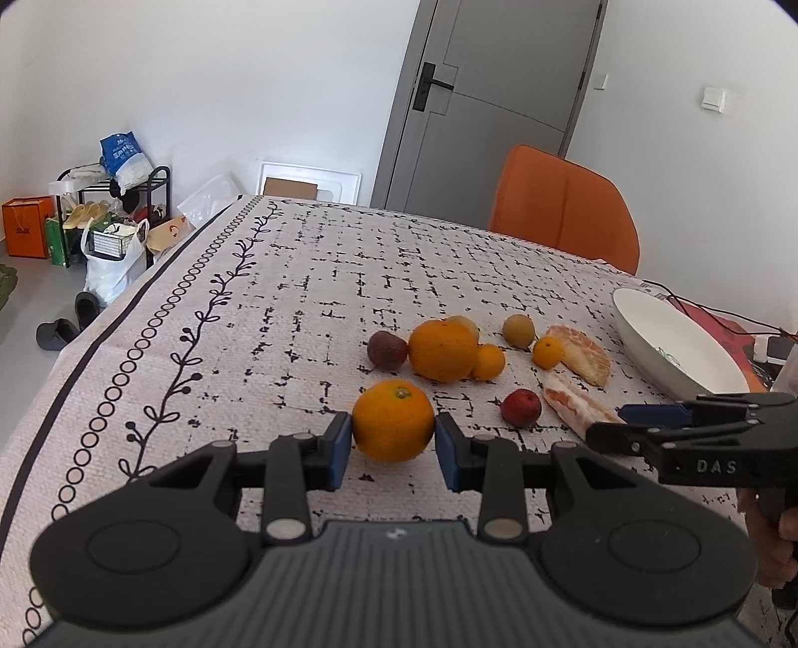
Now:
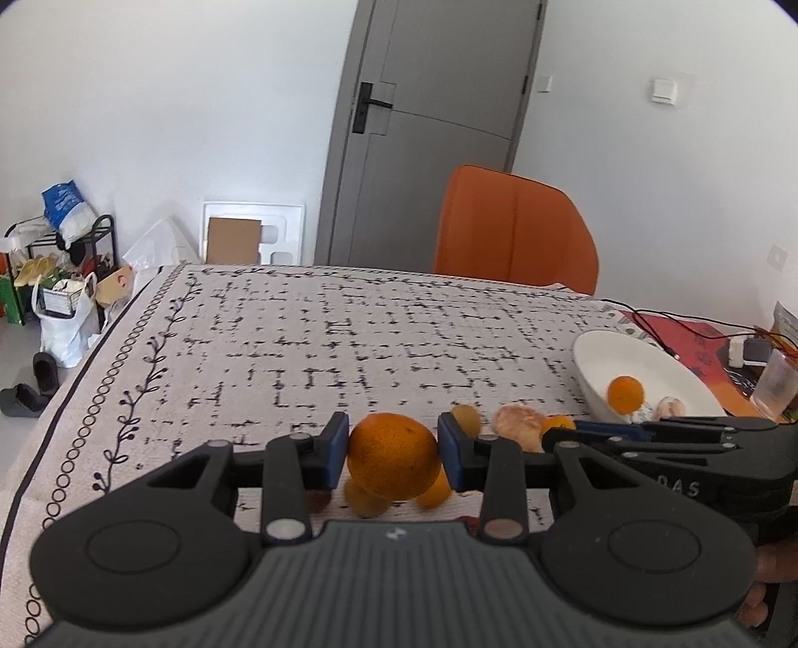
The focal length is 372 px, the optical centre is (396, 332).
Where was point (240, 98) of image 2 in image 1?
[305, 66]
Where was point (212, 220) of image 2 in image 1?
[269, 180]
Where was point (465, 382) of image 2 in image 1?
[518, 306]
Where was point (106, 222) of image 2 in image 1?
[162, 174]
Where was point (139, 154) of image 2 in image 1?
[201, 111]
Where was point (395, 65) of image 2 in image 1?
[458, 49]
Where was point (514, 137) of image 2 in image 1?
[568, 130]
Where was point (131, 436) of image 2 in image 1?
[223, 304]
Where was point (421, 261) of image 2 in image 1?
hidden
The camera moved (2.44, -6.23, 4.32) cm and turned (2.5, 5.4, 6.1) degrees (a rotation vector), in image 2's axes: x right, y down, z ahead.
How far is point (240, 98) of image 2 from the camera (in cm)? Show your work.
Match in image 1: (305, 66)
Lens distortion: too large to triangulate
Estimated depth ~ 122.3 cm
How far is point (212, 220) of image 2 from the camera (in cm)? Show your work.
Match in image 1: (269, 180)
Lens distortion: too large to triangulate
Estimated depth ~ 141.9 cm
